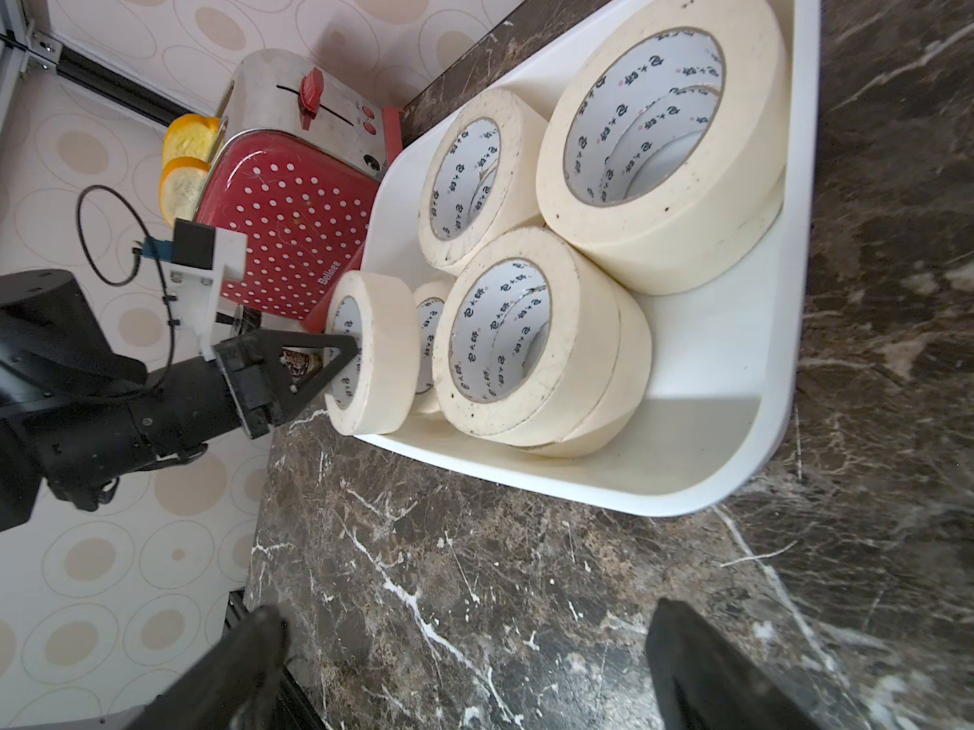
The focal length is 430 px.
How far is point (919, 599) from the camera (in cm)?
16.3
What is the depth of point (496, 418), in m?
0.23
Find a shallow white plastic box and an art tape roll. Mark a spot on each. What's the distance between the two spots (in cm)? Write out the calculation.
Shallow white plastic box: at (704, 432), depth ~ 22.7 cm
Art tape roll: at (491, 198), depth ~ 26.8 cm
Gap in the image plane ~ 17.2 cm
Depth gap = 26.8 - 22.7 = 4.1 cm
Straight-line distance = sqrt(gap in the image plane**2 + depth gap**2) = sqrt(17.2**2 + 4.1**2) = 17.7 cm
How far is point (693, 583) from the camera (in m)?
0.22
